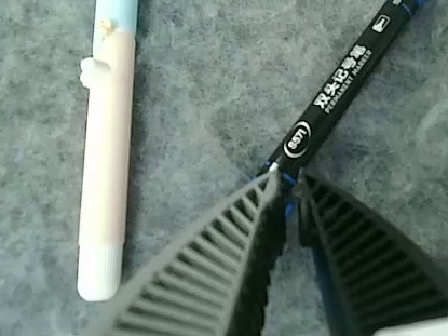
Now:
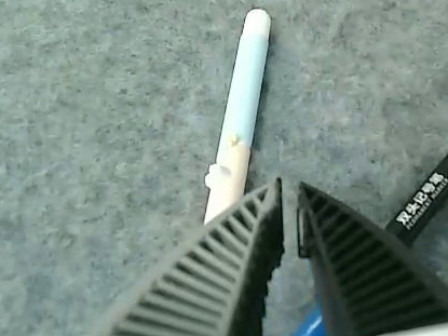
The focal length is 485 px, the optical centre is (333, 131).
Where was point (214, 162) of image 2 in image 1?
[89, 56]
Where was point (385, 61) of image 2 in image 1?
out of view
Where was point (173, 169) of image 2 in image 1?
[44, 69]
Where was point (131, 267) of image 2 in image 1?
[10, 188]
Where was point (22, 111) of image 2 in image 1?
out of view
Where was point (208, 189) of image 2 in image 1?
[87, 89]
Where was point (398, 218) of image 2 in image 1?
[316, 102]
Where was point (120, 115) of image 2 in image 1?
out of view
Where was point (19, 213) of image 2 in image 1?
out of view
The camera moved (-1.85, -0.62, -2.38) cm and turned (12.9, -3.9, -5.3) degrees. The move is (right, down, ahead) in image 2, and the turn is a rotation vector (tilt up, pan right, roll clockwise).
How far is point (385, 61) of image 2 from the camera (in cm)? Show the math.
Match in image 1: out of view, so can't triangulate
Estimated depth ≈ 20.1 cm
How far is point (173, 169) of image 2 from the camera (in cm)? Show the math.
Match in image 1: (44, 69)
Lens distortion: small
Without the rotation = (44, 69) rotated by (-12.9, 3.9, 5.3) degrees = (91, 155)
Parallax in x = 91 - 173 = -82 px
Pixels from centre = 91 - 333 = -242 px
Depth = (focal length × move right - pixels from centre × move ahead) / parallax = (485 × (-1.85) - (-242) × (-2.38)) / (-82) = (-897.25 - 575.96) / (-82) = -1473.21 / (-82) = 18.0 cm
